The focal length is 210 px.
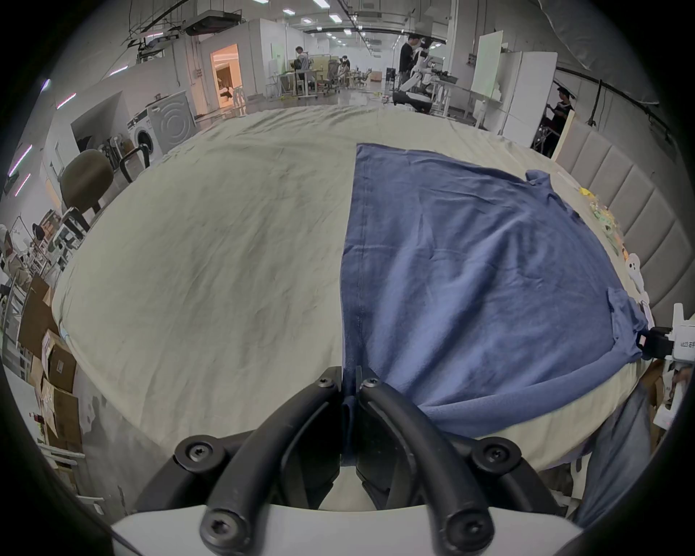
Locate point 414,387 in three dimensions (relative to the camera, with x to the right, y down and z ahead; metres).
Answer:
(0.047, 0.077, 0.128)

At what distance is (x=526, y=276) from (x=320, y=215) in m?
0.265

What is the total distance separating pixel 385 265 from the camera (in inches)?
7.63

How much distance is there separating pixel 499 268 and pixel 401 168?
22.4 centimetres

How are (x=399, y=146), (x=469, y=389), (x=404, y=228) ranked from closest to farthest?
(x=469, y=389), (x=404, y=228), (x=399, y=146)

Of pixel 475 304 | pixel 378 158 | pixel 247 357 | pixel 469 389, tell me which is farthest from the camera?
pixel 378 158

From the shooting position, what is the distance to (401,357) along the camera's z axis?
142mm

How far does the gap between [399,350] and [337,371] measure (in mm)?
63

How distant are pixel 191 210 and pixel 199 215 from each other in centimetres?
3.3

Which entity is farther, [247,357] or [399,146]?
[399,146]

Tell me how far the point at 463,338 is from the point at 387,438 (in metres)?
0.122

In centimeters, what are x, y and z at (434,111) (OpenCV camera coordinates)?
(161.3, -312.7, 279.6)

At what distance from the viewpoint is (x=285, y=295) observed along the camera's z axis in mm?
178

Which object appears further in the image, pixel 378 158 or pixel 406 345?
pixel 378 158

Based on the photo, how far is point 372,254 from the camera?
0.201 meters

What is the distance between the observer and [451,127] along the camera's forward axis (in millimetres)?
579

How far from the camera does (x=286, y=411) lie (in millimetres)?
65

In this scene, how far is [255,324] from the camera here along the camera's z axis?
162 millimetres

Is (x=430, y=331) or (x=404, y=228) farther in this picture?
(x=404, y=228)

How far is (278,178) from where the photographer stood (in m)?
0.291

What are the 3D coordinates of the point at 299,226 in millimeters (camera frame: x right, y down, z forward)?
(-55, -61, 227)

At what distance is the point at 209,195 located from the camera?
27.6cm

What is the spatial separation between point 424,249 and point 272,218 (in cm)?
18.1
